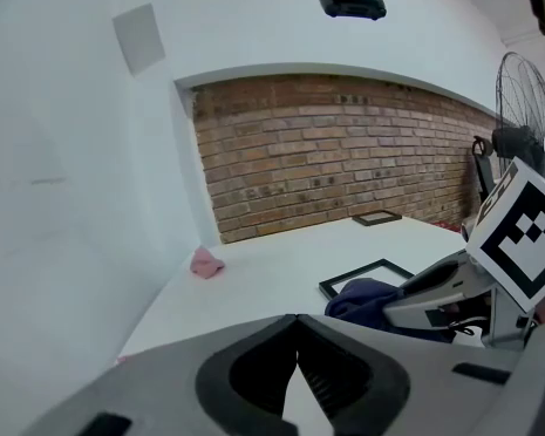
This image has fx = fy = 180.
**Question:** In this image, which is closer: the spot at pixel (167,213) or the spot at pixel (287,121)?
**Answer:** The spot at pixel (167,213) is closest.

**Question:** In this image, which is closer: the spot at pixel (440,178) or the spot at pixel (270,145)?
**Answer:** The spot at pixel (270,145) is closest.

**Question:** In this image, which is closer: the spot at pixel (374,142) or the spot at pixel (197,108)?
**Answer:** The spot at pixel (197,108) is closest.

